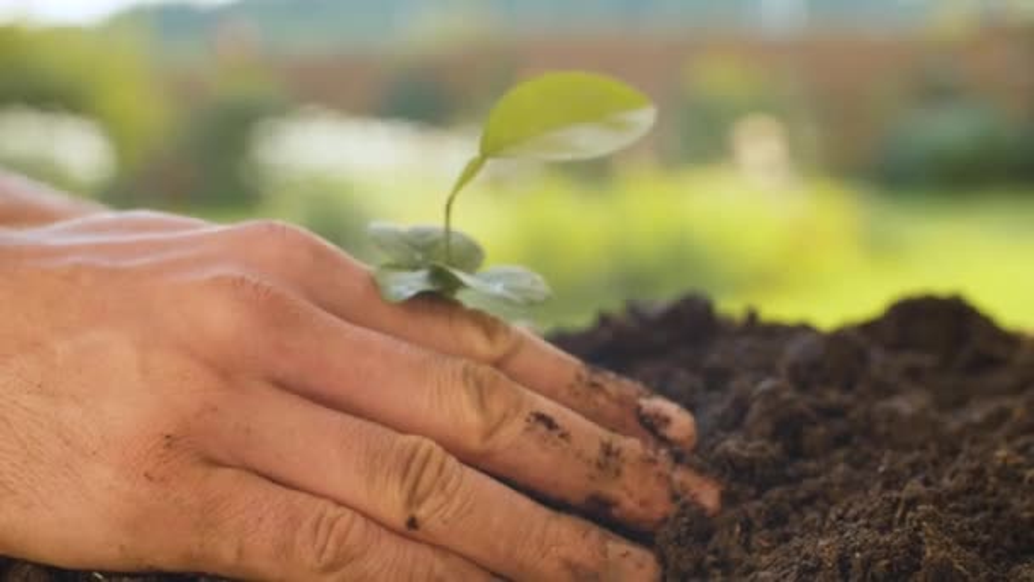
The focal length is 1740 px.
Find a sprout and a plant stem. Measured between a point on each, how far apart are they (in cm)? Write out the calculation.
Sprout: pixel (526, 136), depth ~ 32.1 cm
Plant stem: pixel (456, 189), depth ~ 31.8 cm
Gap across the image ~ 1.6 cm
Depth gap = 32.1 - 31.8 = 0.3 cm
Distance = sqrt(gap across the image**2 + depth gap**2) = sqrt(1.6**2 + 0.3**2) = 1.6 cm
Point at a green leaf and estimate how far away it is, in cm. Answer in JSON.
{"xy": [567, 118], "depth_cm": 32.1}
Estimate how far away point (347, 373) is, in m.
0.303
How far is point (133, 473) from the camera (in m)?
0.286
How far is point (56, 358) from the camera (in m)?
0.293
